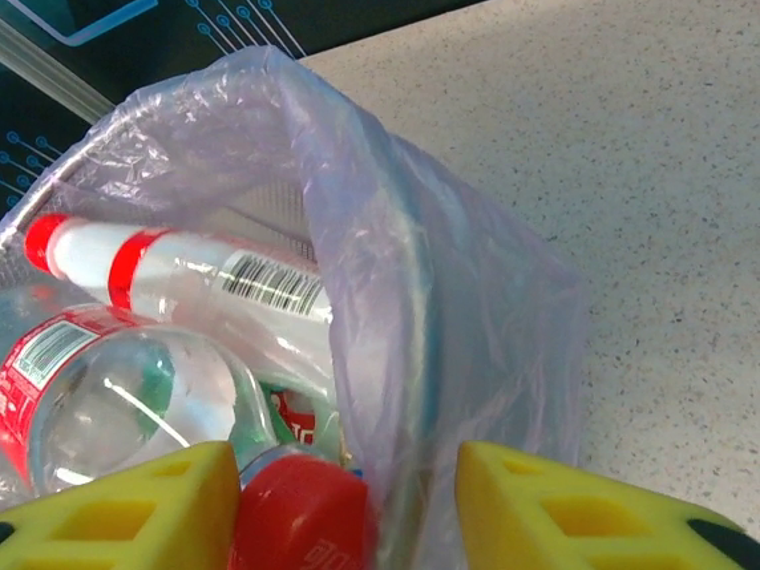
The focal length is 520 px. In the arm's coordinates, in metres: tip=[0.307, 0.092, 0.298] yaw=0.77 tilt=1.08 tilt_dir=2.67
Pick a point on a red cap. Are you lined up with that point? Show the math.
Red cap: pixel (303, 537)
Where the gripper would land if lowered straight down: (597, 540)
Error right in the image ≈ -0.010 m
Error up in the image ≈ -0.011 m
Image right, in the arm's axes = (cos(yaw), sin(yaw)) = (cos(0.77), sin(0.77)) = (0.718, 0.696)
Image up, in the arm's axes = (-sin(yaw), cos(yaw)) = (-0.696, 0.718)
Move = error right · image right + error up · image up = -0.010 · (0.718, 0.696) + (-0.011) · (-0.696, 0.718) = (0.000, -0.015) m
New position = tip + move = (0.307, 0.092) + (0.000, -0.015) = (0.307, 0.077) m
Distance to move = √(0.000² + (-0.015)²) = 0.015 m
Lined up (within 0.02 m)? 0.015 < 0.02, so yes
